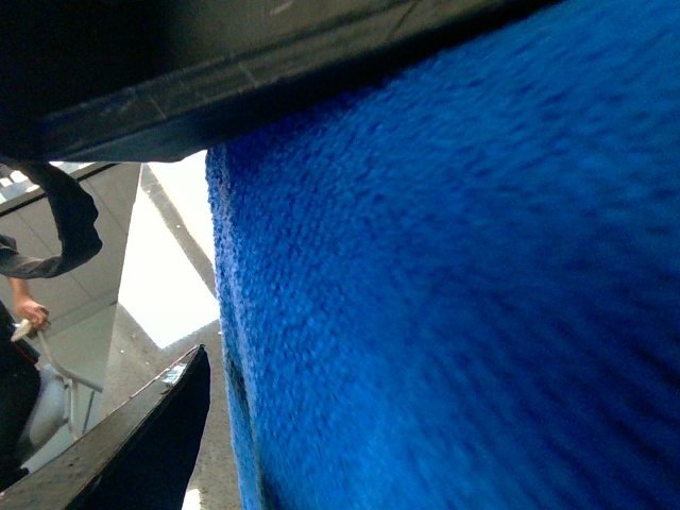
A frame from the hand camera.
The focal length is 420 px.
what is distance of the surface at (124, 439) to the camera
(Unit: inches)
2.7 inches
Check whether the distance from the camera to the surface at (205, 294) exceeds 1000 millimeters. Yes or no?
No
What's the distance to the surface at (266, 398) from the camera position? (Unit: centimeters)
8.1 centimeters
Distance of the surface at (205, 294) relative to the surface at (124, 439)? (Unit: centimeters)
70.6 centimeters
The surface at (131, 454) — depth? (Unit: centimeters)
6.8 centimeters
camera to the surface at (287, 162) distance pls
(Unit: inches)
2.7 inches
